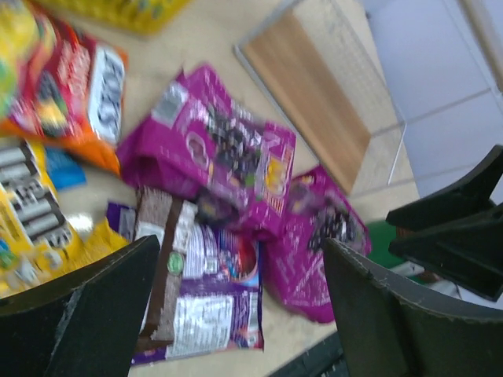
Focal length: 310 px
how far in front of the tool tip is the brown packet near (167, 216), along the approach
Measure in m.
0.075 metres
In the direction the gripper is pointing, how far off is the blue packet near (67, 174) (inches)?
3.7 inches
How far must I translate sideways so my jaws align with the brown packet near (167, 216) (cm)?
left: 6.6 centimetres
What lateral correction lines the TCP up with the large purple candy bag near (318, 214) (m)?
right: 0.081 metres
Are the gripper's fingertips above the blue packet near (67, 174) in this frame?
nope
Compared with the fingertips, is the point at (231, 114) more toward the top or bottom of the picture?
top
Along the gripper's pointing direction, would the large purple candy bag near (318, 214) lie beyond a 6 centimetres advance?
yep
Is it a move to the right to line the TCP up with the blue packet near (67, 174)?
nope
